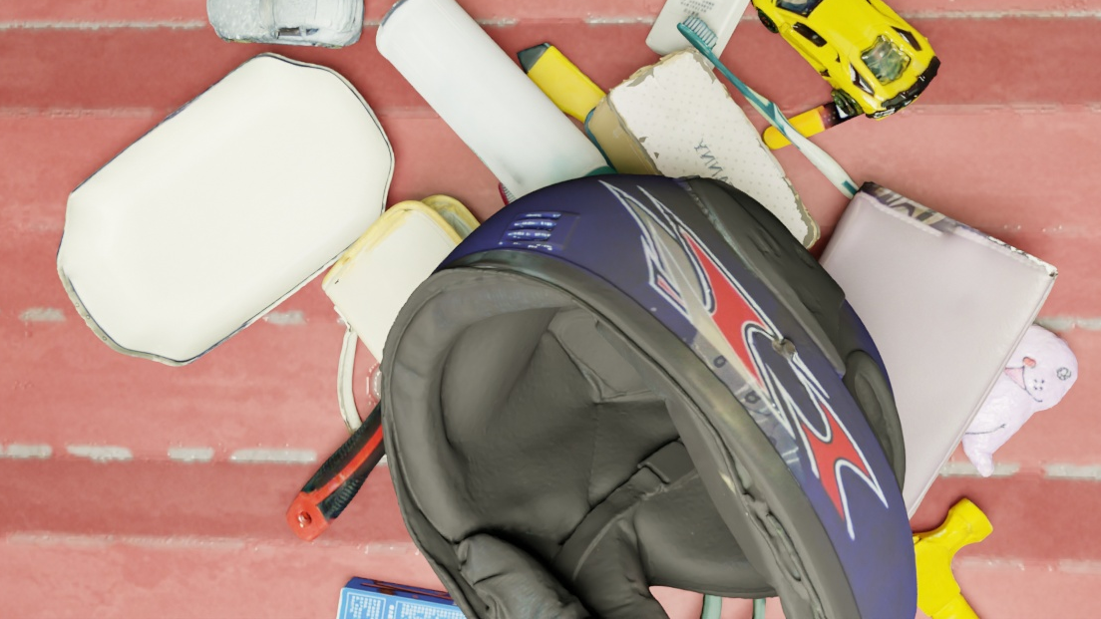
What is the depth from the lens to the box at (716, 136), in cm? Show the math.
Edges: (672, 53), (810, 247)
True span parallel to the image plane ≈ 16.7 cm
Span in pixels = √((810 - 672)² + (247 - 53)²) = 238 px
Focal length ≈ 920 px
Distance = focal length · true span / span in pixels = 920 · 16.7 / 238 = 64.6 cm
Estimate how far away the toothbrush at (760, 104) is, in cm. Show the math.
Edges: (684, 20), (856, 193)
True span parallel to the image plane ≈ 17.4 cm
Span in pixels = √((856 - 684)² + (193 - 20)²) = 244 px
Distance = focal length · true span / span in pixels = 920 · 17.4 / 244 = 65.6 cm
